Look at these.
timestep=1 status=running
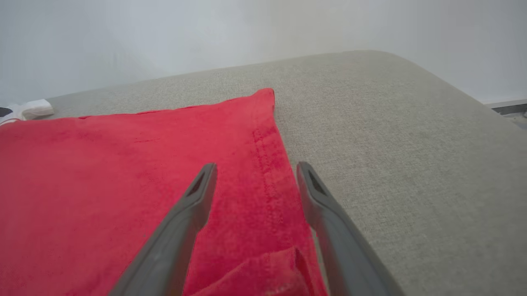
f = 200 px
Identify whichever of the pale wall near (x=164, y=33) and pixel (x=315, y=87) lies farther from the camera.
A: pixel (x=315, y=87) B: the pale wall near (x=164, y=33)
B
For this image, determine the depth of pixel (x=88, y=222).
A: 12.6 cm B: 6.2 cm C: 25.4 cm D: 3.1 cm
A
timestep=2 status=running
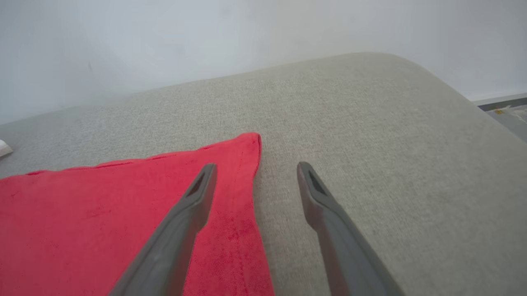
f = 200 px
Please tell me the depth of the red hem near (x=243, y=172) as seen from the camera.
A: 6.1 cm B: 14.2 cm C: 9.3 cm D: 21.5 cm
B
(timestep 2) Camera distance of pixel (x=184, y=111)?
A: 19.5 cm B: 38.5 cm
A
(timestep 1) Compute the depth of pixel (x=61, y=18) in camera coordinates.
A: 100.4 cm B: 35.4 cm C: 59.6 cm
B
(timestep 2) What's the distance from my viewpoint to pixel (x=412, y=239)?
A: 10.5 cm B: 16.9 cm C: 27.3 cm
A
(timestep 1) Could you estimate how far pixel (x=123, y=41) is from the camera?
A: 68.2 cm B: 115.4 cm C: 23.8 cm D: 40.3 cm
D
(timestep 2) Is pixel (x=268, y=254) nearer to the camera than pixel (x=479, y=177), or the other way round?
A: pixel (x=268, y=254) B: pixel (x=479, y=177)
A
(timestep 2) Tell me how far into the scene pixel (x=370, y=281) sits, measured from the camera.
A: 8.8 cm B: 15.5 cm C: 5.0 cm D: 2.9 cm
C
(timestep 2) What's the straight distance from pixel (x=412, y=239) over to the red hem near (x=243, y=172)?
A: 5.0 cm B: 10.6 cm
B
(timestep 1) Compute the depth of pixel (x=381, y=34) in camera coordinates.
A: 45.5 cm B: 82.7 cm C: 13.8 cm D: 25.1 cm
A
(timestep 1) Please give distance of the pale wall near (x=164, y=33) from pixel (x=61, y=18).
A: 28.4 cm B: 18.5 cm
B
